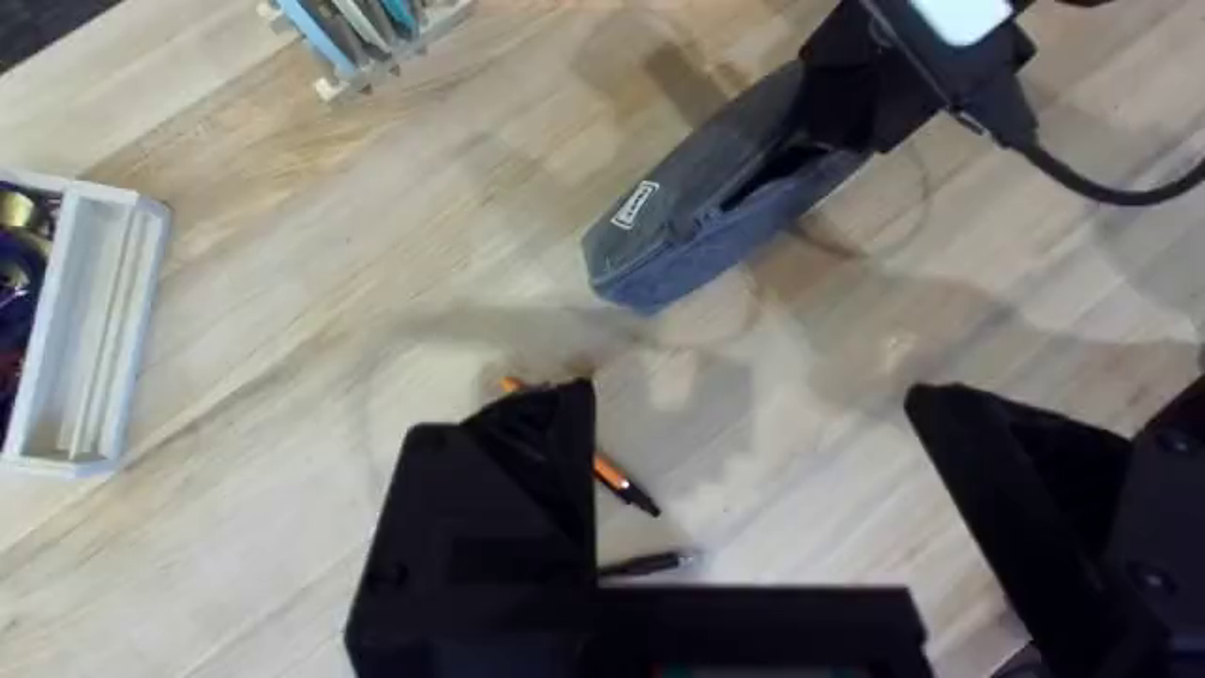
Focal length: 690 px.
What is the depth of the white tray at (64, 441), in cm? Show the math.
Real size: about 18.4 cm
Edge pixels: (85, 183), (85, 475)
Apparent size = 475 - 183 = 292 px
Distance = focal length * real size / apparent size = 690 * 18.4 / 292 = 43.5 cm
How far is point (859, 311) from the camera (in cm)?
51.9
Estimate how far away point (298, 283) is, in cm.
48.2
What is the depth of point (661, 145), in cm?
51.2
